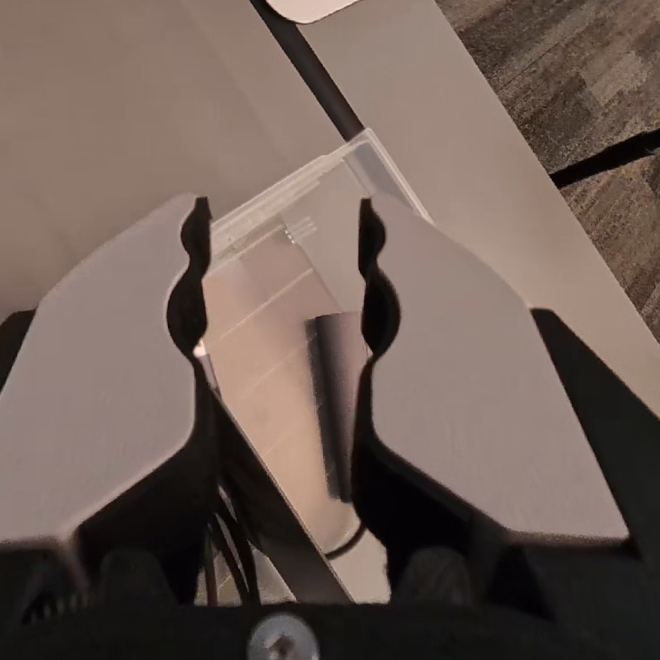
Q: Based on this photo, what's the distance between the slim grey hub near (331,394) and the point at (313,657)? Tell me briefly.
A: Just about 32.2 cm.
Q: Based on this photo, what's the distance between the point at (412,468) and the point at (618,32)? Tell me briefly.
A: Just about 245.0 cm.
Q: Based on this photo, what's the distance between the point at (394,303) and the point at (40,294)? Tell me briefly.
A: Just about 26.3 cm.
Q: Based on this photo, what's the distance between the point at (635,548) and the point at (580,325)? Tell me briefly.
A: Just about 49.3 cm.
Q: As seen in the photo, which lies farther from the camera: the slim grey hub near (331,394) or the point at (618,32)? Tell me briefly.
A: The point at (618,32) sits farther back.
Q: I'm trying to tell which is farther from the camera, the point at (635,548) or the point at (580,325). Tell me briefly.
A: The point at (580,325) is farther.
